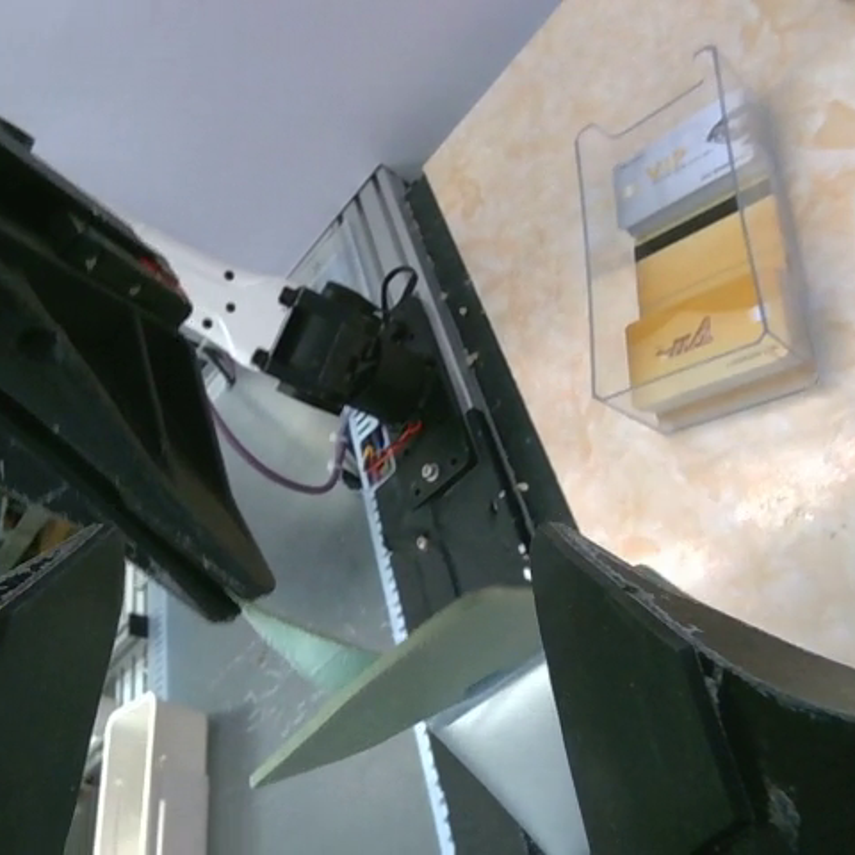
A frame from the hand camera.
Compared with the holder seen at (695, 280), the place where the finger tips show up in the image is lower.
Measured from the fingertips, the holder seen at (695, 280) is 37.9 cm away.
